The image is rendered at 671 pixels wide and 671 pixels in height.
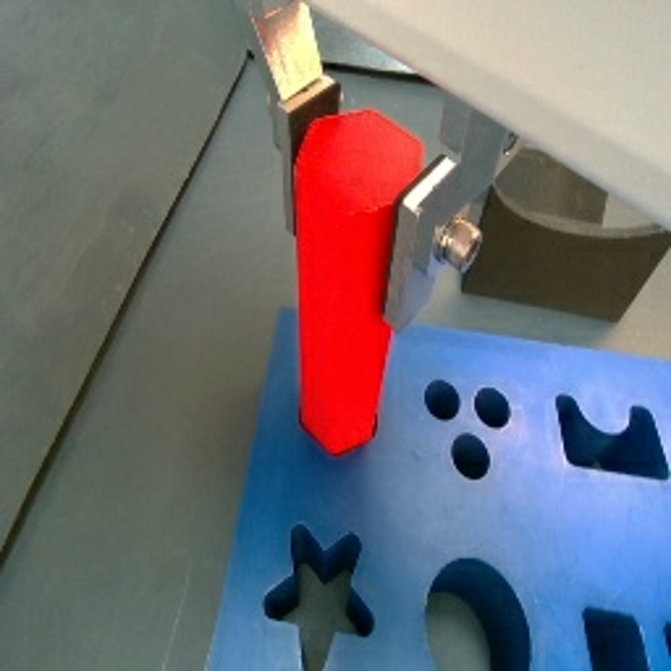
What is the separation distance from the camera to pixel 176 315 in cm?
30.8

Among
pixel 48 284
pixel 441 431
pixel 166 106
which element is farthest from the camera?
pixel 166 106

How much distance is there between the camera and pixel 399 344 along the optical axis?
0.233 m

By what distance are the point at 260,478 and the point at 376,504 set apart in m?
0.055

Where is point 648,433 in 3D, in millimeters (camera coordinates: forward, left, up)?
(220, -174, -39)

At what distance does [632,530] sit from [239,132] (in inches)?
15.53

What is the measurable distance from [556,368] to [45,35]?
1.202 feet

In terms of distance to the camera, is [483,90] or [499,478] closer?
[483,90]

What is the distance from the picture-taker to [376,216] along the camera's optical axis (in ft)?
0.388

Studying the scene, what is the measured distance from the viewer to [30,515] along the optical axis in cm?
24.0

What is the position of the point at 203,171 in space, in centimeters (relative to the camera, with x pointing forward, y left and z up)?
(38.8, 11.8, 11.9)

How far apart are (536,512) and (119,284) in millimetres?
293

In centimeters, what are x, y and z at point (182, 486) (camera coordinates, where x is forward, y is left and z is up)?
(24.8, 8.8, -6.7)

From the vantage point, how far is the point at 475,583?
7.69 inches

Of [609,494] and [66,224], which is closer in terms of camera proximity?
[609,494]

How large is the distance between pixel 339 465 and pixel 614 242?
8.49 inches

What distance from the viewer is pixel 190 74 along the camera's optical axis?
39.5cm

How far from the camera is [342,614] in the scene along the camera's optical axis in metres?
0.212

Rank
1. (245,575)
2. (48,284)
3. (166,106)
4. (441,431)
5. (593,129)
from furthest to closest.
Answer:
(166,106) → (48,284) → (441,431) → (245,575) → (593,129)

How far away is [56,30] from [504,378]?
0.344m

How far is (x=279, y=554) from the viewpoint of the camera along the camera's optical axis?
0.182 meters

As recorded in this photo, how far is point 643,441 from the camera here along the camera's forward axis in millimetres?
223

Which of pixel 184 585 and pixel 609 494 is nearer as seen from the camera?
pixel 609 494
